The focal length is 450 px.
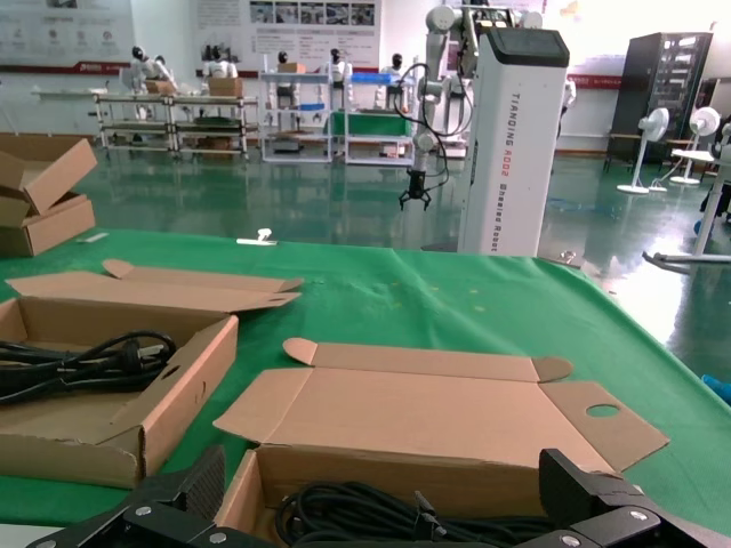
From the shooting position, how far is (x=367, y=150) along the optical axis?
482.8 cm

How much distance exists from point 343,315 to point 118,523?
0.475m

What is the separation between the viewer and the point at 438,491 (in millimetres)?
300

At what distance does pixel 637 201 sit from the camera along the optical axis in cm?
404.3

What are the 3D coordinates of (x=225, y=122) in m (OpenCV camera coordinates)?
(-1.554, -1.677, 4.874)

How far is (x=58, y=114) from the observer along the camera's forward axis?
207.27 inches

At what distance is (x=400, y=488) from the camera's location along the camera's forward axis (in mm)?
301

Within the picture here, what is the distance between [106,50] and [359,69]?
289.2cm

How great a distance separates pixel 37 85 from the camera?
5.159m

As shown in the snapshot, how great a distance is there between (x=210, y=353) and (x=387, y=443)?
0.179 metres

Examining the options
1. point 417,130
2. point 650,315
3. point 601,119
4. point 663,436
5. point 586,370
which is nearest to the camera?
point 663,436

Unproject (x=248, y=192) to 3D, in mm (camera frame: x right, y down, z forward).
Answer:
(-997, -699, 3740)

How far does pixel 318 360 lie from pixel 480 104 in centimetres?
131.7

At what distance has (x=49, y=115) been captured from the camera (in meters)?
5.264

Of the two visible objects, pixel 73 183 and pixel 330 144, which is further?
pixel 330 144

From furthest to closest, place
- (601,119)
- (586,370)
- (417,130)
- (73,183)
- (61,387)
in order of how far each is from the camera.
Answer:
(601,119) > (417,130) > (73,183) > (586,370) > (61,387)

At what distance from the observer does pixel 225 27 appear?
5047mm

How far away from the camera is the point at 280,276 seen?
681 mm

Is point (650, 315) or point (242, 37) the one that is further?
point (242, 37)

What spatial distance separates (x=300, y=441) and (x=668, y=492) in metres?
0.276

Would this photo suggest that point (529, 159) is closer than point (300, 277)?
No

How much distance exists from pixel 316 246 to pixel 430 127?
3.942 feet

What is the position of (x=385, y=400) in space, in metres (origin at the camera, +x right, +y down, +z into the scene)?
(0.016, 0.108, 0.390)
